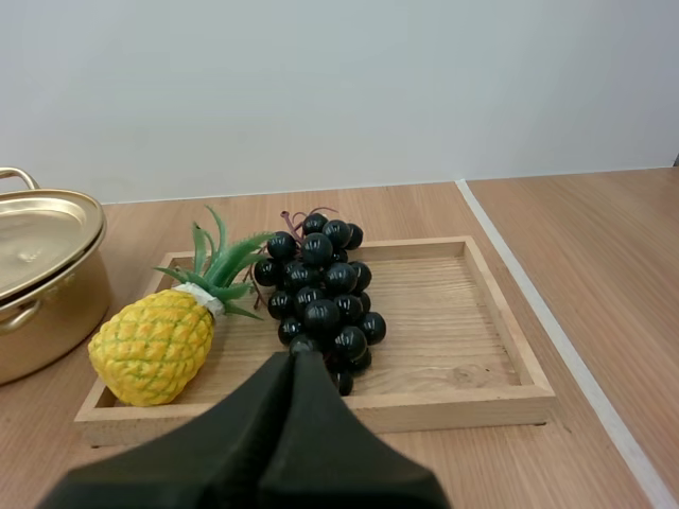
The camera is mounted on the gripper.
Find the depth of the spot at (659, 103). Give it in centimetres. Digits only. 43.9
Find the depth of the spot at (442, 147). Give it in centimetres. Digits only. 45.9
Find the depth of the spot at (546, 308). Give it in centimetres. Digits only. 30.6
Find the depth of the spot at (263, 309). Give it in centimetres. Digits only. 30.9
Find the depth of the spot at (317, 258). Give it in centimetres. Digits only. 26.8
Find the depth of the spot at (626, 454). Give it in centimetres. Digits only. 21.5
